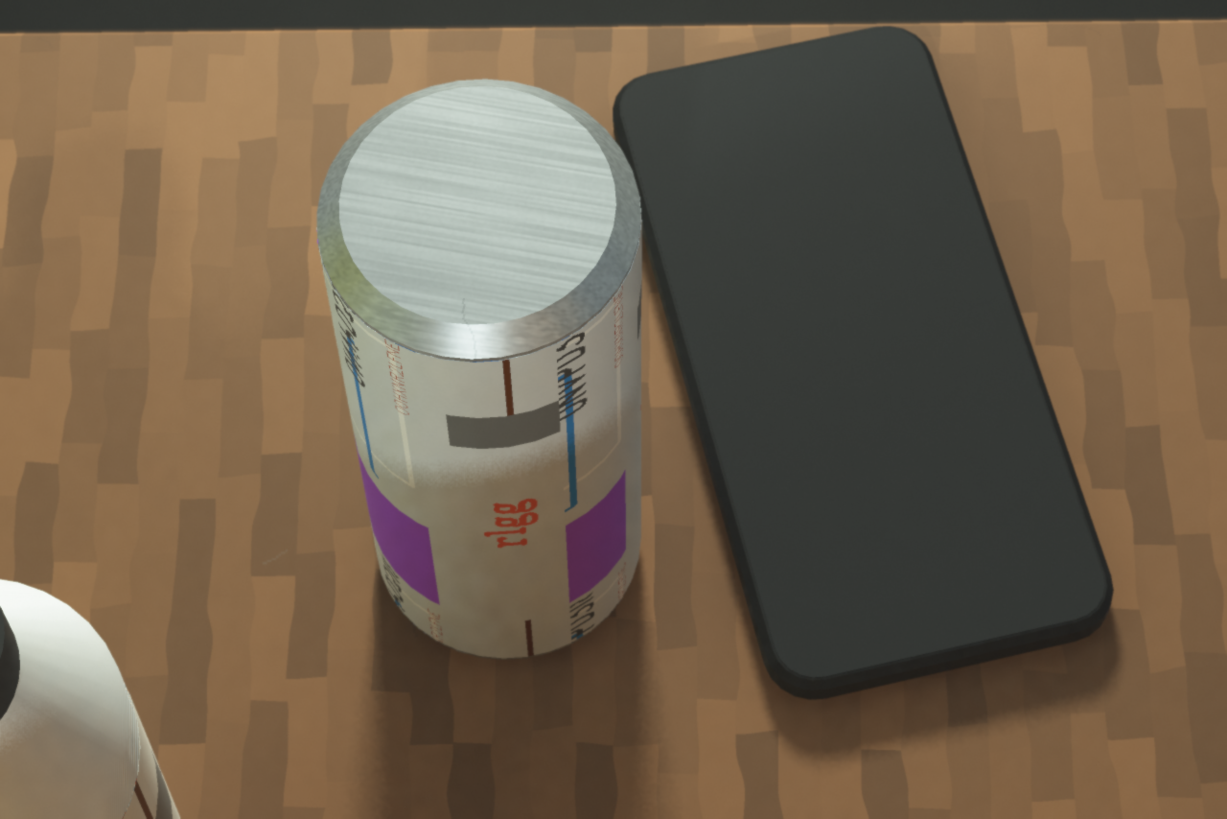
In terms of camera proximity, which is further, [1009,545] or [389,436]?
[1009,545]

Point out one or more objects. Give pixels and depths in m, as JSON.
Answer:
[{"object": "phone", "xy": [858, 365], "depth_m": 0.613}]

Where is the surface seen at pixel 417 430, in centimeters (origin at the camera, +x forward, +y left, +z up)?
(50.4, 3.3, -0.3)

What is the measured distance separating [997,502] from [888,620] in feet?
0.11

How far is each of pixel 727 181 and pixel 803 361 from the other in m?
0.05

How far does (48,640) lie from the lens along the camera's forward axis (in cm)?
48.3

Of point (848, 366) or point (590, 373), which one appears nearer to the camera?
point (590, 373)

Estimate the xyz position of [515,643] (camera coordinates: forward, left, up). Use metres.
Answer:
(0.581, 0.019, -0.046)

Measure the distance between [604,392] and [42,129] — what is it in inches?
7.76

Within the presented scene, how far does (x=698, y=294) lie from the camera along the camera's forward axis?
2.035 ft

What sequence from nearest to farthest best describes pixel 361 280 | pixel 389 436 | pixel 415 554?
1. pixel 361 280
2. pixel 389 436
3. pixel 415 554

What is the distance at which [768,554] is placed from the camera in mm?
593

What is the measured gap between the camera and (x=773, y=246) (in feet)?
2.05

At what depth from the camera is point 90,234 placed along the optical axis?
638 millimetres

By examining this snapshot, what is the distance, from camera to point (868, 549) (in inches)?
23.38

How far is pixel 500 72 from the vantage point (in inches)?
25.81

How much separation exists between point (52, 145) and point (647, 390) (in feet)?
0.47

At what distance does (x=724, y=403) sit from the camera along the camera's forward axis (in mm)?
609
